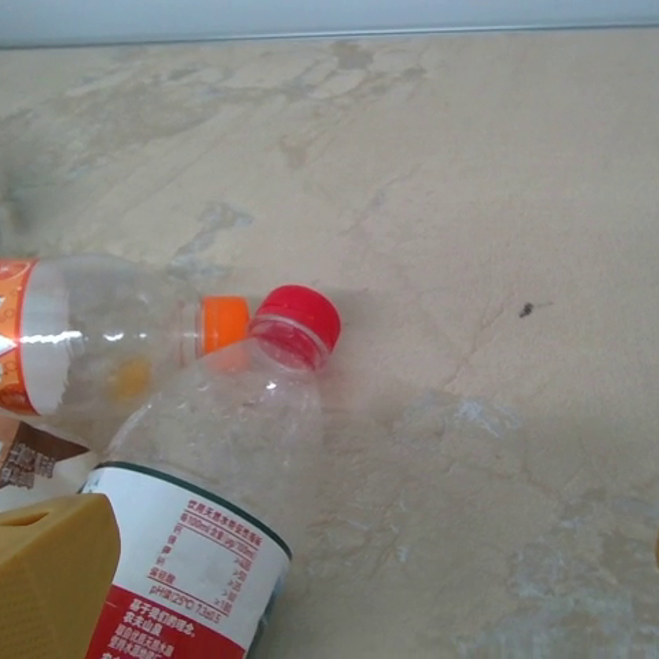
Turn the picture a quarter turn counterclockwise: would the red-capped bottle near 216,482 be above or below the orange-capped bottle near 98,330?
Above.
If the arm on the image's left takes whichever of the two is further left, which does it take, the red-capped bottle near 216,482 or the orange-capped bottle near 98,330?
The orange-capped bottle.
If a ripple spread out evenly in all directions from the camera, which object would it pass second, the red-capped bottle near 216,482 or the orange-capped bottle near 98,330?
The orange-capped bottle.
If the camera moved only as far as the red-capped bottle near 216,482 is away, would it still fall short of the orange-capped bottle near 98,330?
Yes.
